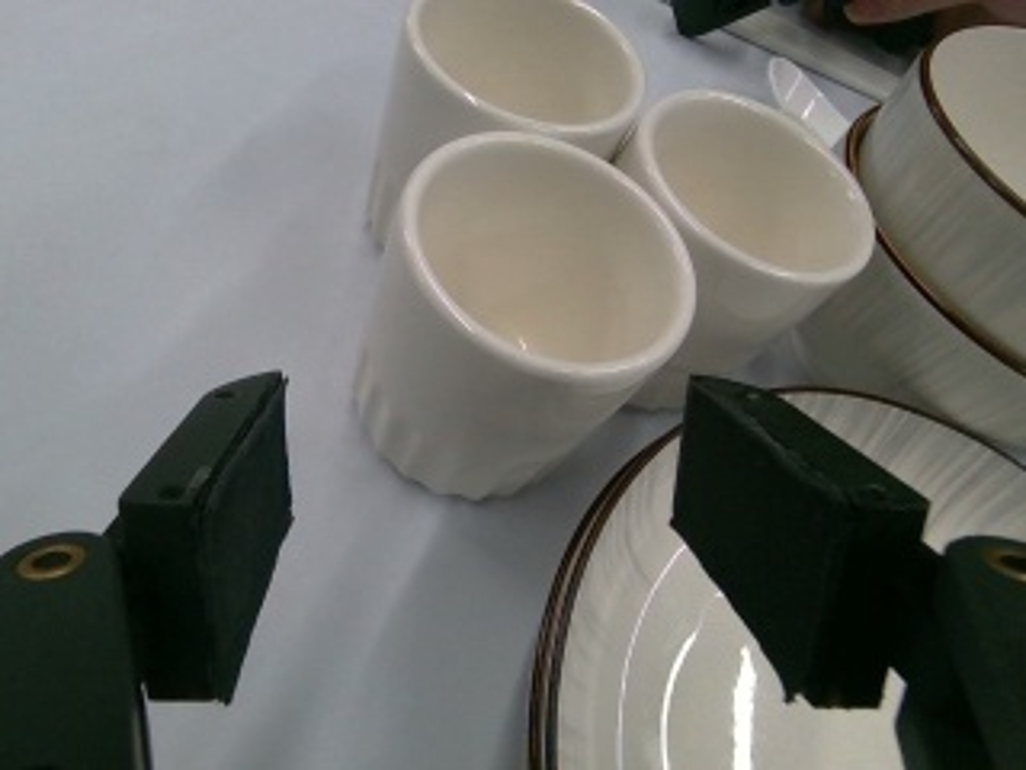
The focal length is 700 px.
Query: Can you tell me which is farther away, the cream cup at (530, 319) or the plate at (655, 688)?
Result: the cream cup
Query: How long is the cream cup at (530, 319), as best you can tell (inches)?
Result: roughly 3.3 inches
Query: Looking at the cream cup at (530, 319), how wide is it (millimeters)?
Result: roughly 57 millimeters
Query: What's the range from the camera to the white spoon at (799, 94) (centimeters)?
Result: roughly 28.7 centimeters
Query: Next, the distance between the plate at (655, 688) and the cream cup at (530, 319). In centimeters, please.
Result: roughly 9.6 centimeters
